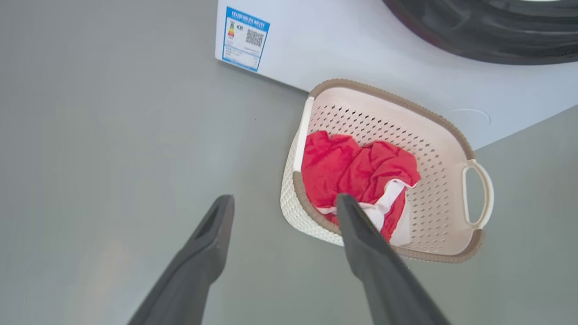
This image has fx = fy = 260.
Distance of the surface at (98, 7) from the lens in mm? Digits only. 496
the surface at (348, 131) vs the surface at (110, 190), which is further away surface at (348, 131)
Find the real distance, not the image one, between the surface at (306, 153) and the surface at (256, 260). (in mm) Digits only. 216
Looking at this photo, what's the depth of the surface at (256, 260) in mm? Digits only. 424
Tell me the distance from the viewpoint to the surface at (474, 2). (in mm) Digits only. 325
